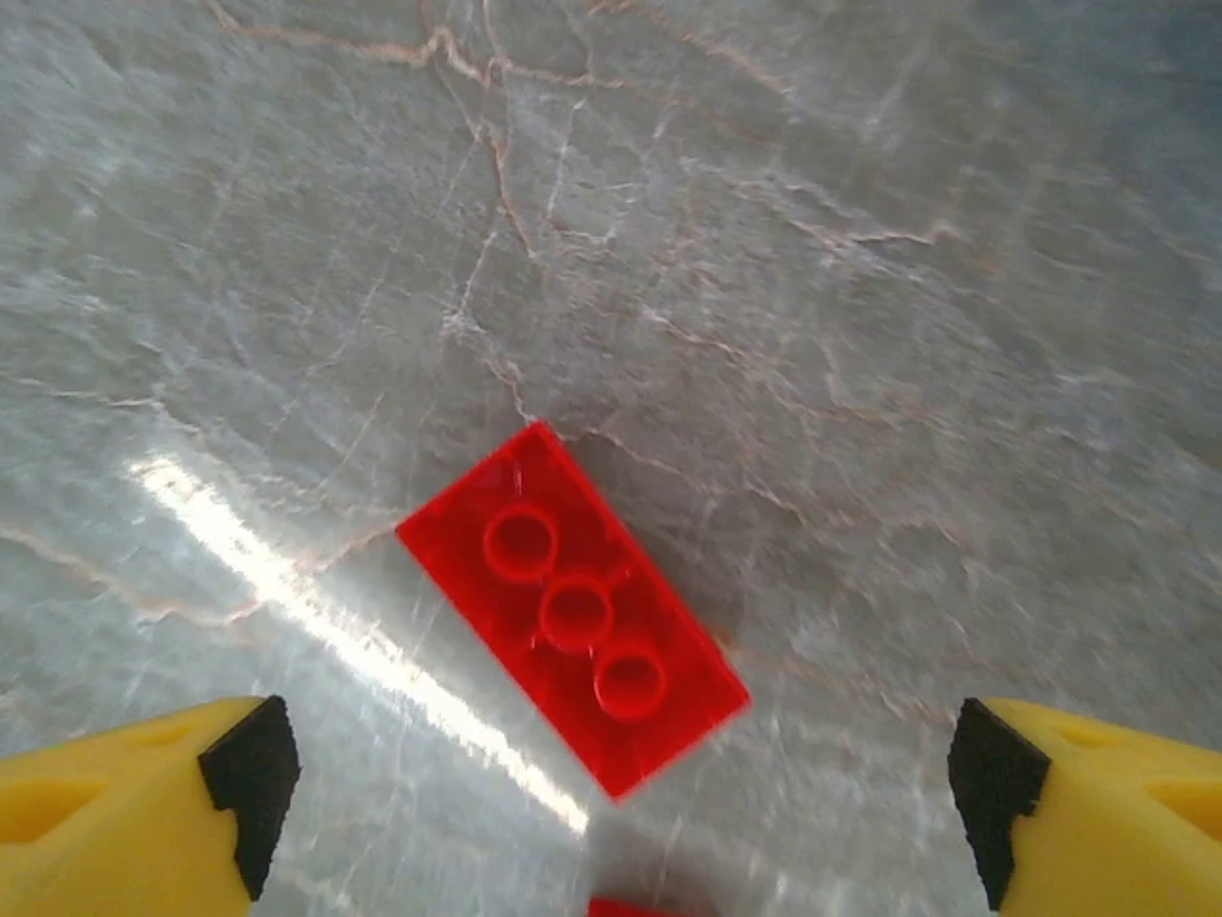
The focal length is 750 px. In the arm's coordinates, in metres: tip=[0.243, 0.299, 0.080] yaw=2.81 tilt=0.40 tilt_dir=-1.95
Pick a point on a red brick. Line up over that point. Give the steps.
Red brick: at (573, 612)
Where the gripper would land: (616, 636)
Gap right in the picture ≈ -0.008 m
Gap up in the picture ≈ 0.004 m
Picture right, in the arm's axes = (cos(yaw), sin(yaw)) = (cos(2.81), sin(2.81)) = (-0.946, 0.326)
Picture up, in the arm's axes = (-sin(yaw), cos(yaw)) = (-0.326, -0.946)
Move = gap right × picture right + gap up × picture up = -0.008 × (-0.946, 0.326) + 0.004 × (-0.326, -0.946) = (0.006, -0.006) m
New position = tip + move = (0.243, 0.299) + (0.006, -0.006) = (0.249, 0.293) m
Length of the move = √(0.006² + (-0.006)²) = 0.008 m
Lined up before moving (within 0.02 m)? 0.008 < 0.02, so yes
